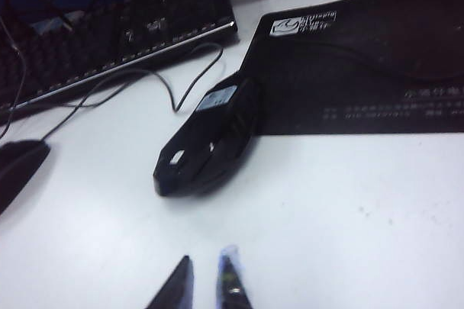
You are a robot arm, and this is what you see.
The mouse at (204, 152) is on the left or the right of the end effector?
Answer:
Left
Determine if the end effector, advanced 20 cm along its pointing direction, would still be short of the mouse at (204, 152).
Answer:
No
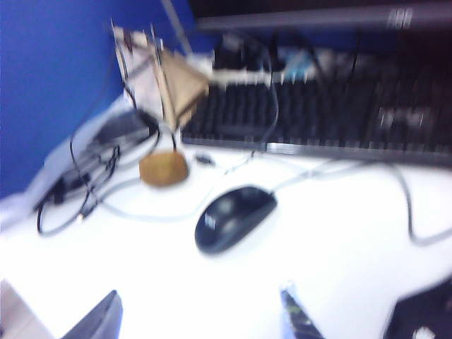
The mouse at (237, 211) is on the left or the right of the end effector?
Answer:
Right
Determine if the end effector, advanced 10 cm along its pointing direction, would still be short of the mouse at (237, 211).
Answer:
Yes
